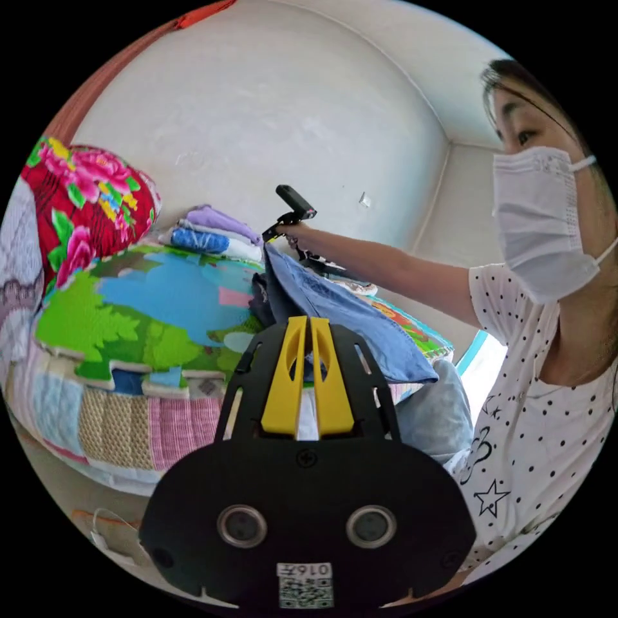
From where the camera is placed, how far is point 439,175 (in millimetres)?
1511

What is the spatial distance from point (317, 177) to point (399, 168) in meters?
0.922

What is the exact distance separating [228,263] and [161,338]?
538 mm

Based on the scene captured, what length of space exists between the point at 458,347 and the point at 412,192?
168.3 cm

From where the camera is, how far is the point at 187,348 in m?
0.191

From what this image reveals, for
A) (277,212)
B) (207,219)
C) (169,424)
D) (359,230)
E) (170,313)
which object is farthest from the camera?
(359,230)

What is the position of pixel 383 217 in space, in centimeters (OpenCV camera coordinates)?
(66.2, -91.0, 148.1)

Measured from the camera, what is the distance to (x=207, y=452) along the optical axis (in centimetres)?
4.2

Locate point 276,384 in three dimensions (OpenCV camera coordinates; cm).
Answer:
(-1.6, 3.1, 7.5)

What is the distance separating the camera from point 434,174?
1.473m

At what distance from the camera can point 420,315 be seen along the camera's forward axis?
6.114 ft

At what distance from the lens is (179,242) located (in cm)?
54.4

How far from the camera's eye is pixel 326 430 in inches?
2.33

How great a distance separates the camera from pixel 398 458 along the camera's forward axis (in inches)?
1.67

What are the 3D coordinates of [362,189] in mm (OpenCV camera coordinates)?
(400, -1010, 1232)

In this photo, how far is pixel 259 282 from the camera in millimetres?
517

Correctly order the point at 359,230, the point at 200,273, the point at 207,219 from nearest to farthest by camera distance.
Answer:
1. the point at 200,273
2. the point at 207,219
3. the point at 359,230

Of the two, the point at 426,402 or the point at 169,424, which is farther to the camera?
the point at 426,402

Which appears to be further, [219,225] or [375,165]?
[375,165]

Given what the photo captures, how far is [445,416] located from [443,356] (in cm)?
29.6

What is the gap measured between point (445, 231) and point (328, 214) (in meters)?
1.481

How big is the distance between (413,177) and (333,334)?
2.168m
